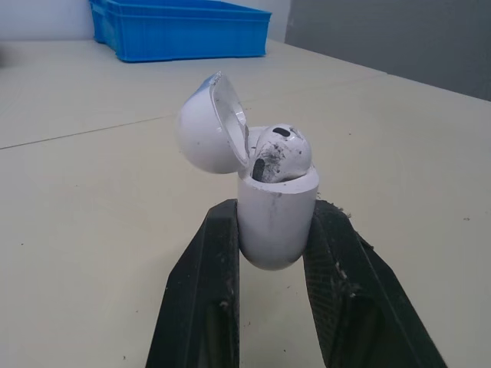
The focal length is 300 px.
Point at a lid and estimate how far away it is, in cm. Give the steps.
Location: (212, 126)
Endpoints: (200, 86), (222, 172)
Size in the image = sqrt((222 - 200)^2 + (172 - 86)^2) = 89 px
Actual size: about 2.1 cm
Depth = focal length * actual size / size in the image = 300 * 2.1 / 89 = 7.1 cm
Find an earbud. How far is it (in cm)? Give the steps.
Location: (284, 151)
Endpoints: (281, 124), (281, 182)
Size in the image = 182 - 124 = 58 px
Actual size: about 1.4 cm
Depth = focal length * actual size / size in the image = 300 * 1.4 / 58 = 7.2 cm
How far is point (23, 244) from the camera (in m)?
0.156
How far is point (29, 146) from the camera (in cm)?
24.1
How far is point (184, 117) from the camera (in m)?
0.069
